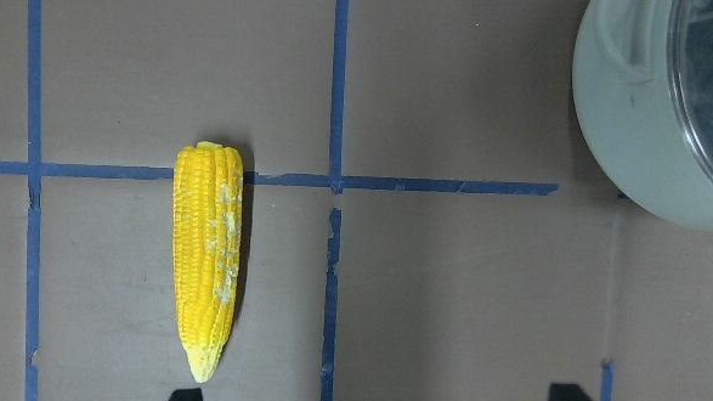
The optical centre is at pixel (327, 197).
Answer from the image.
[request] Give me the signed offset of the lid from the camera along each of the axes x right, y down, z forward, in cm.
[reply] 21.7, -8.5, 33.6
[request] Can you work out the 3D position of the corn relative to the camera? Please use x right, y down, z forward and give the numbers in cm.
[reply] -8.6, -2.1, 40.8
